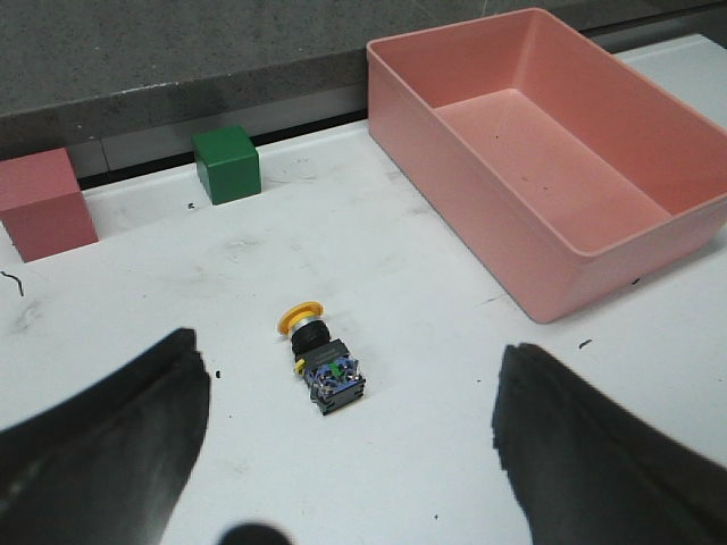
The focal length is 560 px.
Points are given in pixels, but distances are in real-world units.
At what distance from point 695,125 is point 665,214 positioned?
0.093 meters

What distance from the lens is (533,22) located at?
2.124ft

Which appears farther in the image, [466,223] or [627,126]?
[627,126]

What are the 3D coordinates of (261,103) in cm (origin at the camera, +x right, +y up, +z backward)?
(-10.2, 14.3, -55.7)

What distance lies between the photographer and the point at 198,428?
10.5 cm

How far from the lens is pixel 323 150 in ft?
1.959

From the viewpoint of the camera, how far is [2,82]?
18.57 inches

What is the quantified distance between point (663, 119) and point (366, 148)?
0.298m

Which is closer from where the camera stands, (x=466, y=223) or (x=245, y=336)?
(x=245, y=336)

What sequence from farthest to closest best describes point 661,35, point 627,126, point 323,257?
point 661,35
point 627,126
point 323,257

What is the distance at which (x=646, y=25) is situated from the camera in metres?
0.802

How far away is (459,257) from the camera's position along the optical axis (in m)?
0.508

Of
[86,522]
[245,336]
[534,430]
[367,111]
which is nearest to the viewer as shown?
[86,522]

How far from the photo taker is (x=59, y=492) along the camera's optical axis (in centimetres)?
6.6

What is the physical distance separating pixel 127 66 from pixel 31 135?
0.102 meters

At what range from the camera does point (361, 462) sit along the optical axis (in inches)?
14.76

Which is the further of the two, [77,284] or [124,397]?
[77,284]

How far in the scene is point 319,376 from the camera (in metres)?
0.385

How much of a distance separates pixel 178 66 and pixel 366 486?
393mm

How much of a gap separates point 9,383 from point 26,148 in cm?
19.8

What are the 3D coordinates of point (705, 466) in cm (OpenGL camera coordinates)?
(4.3, -2.7, -7.0)

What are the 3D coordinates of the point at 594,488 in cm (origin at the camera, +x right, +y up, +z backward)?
(3.2, -3.4, -7.9)

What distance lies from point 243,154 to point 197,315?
0.153 meters
